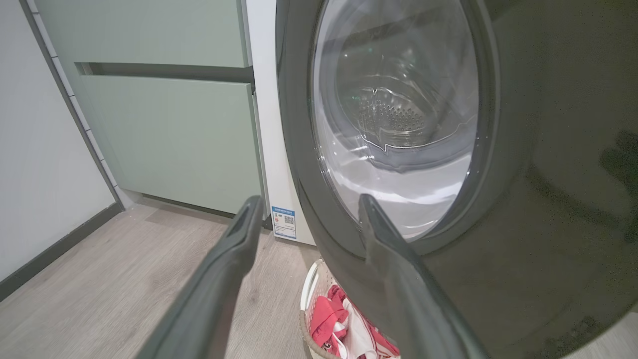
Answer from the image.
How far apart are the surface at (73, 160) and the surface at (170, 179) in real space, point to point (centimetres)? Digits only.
30.6
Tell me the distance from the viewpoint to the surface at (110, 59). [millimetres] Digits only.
558
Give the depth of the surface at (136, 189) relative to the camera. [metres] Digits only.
0.834
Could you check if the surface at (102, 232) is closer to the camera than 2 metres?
Yep.
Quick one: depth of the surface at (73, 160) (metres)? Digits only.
0.725
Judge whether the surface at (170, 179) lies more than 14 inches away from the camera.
Yep.
